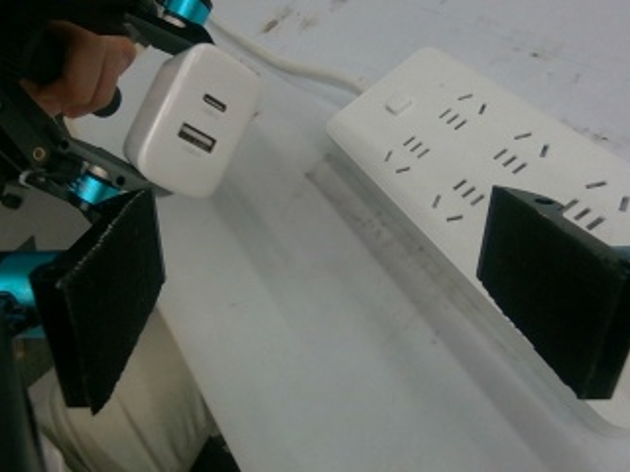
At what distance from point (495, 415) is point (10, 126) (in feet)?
0.767

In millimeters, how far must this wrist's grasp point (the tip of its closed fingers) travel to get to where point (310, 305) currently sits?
147

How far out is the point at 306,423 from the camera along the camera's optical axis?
0.224m

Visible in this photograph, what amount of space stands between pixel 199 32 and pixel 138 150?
0.175ft

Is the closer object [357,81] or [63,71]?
[63,71]

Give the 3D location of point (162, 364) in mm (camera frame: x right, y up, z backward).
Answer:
(-162, -137, -444)

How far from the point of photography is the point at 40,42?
0.196 metres

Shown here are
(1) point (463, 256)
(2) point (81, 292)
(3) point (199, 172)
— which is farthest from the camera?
(1) point (463, 256)

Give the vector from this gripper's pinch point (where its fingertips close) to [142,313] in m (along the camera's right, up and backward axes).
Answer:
(-0.042, -0.012, 0.015)

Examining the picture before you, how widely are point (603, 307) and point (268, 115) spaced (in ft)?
1.015

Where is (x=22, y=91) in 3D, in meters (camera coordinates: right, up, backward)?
(-0.117, 0.058, -0.162)

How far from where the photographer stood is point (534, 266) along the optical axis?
92 millimetres

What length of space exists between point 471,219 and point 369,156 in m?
0.072

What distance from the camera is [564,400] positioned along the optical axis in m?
0.188

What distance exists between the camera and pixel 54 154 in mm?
153

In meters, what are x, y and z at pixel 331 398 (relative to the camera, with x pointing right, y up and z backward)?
(0.008, -0.085, -0.225)

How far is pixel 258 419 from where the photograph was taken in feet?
0.767

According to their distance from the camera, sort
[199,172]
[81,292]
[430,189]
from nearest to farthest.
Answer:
1. [81,292]
2. [199,172]
3. [430,189]

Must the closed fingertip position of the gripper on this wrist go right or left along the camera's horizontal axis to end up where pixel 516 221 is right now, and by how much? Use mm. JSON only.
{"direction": "right", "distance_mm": 43}

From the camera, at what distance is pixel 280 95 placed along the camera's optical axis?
355 mm

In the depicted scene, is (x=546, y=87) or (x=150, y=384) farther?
(x=150, y=384)

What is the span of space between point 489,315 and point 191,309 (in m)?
0.184

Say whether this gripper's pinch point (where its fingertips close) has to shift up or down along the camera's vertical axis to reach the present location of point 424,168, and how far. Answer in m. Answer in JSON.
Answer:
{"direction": "up", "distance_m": 0.043}

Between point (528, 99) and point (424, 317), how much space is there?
0.485 feet

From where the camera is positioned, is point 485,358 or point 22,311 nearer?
point 22,311

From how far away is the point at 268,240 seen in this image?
289mm

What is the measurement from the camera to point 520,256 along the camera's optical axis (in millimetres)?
96
